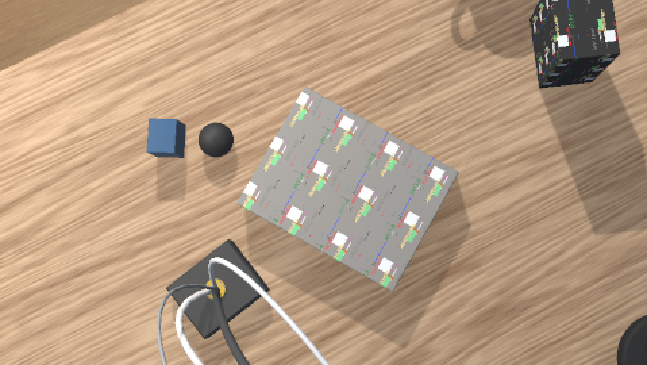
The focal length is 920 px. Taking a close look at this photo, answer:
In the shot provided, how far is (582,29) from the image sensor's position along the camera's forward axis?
38.87 inches

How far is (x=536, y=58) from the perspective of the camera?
113.1 cm

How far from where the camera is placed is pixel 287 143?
1.11 metres

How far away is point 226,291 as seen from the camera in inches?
44.09

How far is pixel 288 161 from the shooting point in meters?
1.10

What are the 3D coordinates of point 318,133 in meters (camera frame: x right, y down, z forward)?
(-0.006, -0.059, 1.105)

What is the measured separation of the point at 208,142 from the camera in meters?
1.13

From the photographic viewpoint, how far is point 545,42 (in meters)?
1.06

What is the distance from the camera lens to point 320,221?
109.5 cm

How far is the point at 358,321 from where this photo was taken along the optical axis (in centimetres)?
113.6
